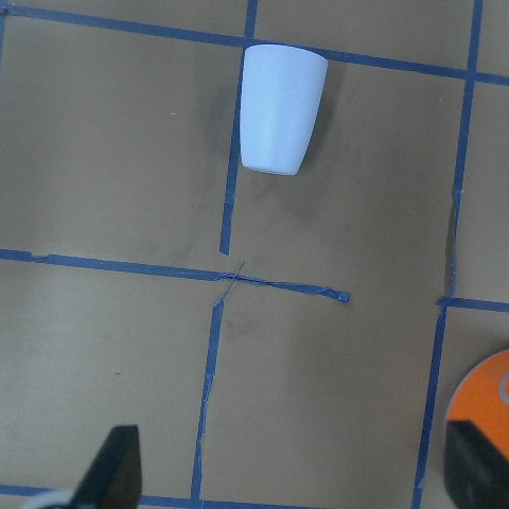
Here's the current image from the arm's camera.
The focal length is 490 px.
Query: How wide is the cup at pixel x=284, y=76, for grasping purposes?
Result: 7.0 cm
